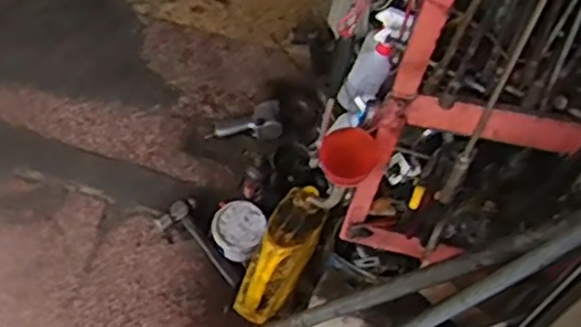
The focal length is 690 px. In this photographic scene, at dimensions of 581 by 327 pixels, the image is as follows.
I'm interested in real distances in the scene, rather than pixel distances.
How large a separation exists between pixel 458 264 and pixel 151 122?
1.134 m

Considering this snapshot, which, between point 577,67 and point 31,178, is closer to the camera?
point 577,67

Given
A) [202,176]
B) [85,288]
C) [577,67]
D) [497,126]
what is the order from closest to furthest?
[577,67] → [497,126] → [85,288] → [202,176]

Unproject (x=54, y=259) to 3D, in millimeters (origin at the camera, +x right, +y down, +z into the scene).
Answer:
(-581, 232, 1632)

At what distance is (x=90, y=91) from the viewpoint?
199.9 centimetres

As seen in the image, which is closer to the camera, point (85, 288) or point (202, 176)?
point (85, 288)

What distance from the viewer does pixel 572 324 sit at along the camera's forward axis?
0.927 metres

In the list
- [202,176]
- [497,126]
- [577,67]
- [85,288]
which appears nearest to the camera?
[577,67]

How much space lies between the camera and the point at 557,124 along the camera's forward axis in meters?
0.958

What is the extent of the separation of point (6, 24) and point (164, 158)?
0.693 metres

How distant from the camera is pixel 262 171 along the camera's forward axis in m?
1.677

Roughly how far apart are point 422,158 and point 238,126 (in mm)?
745

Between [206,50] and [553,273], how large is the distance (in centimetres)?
131.3

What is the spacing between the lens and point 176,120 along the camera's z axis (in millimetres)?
1985

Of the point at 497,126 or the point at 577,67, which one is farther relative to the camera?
the point at 497,126

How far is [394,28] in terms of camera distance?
1543 millimetres

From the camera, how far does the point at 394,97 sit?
3.271 feet

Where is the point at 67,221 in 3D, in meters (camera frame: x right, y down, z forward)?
(-0.567, 0.145, 1.701)

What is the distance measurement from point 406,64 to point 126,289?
96.5cm

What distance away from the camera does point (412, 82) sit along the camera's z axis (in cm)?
97.8

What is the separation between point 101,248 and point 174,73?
2.057ft

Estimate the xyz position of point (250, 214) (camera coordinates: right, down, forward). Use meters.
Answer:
(-0.099, 0.123, 1.646)

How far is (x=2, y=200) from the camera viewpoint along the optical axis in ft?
5.547
